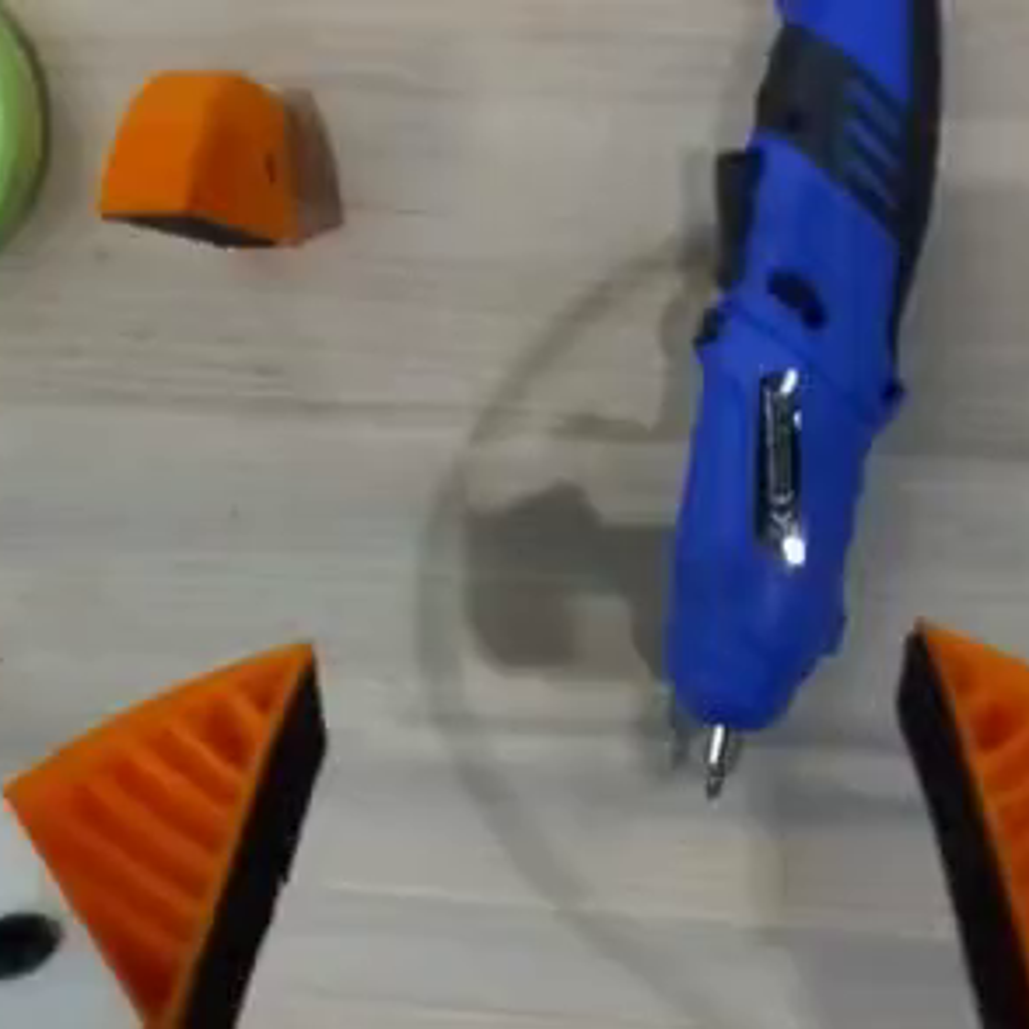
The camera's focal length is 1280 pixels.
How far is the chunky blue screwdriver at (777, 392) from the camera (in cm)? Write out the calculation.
Real span ≈ 5.1 cm
Opposite edges: (696, 382), (894, 407)
Span in the image = √((894 − 696)² + (407 − 382)²) = 200 px
Distance = focal length × real span ÷ span in the image = 1280 × 5.1 ÷ 200 = 32.6 cm
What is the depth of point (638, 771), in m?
0.386
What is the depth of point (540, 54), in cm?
34.7
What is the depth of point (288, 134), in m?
0.355
